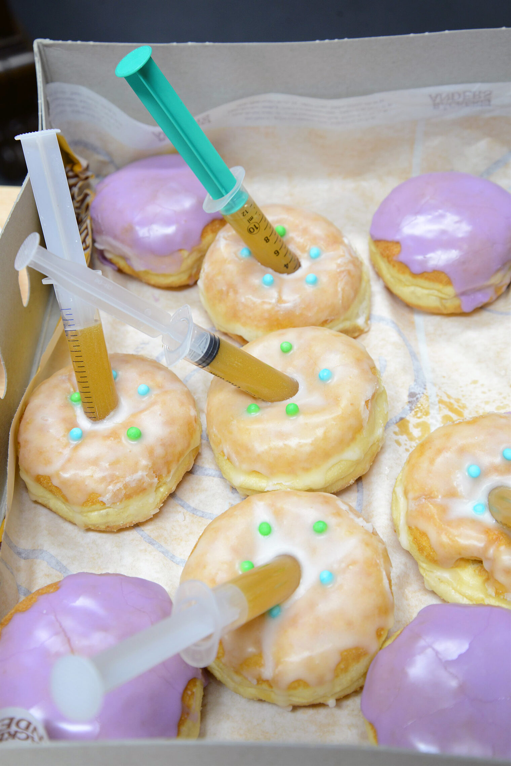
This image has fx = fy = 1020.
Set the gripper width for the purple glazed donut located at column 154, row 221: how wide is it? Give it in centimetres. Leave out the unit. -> 7.1
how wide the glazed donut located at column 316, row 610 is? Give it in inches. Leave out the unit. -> 3.4
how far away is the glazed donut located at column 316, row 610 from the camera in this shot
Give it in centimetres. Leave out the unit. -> 41.1
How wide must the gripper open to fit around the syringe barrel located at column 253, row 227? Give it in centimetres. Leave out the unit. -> 1.6
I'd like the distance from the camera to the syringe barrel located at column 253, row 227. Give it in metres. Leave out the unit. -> 0.502
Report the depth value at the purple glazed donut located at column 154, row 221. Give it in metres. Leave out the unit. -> 0.544
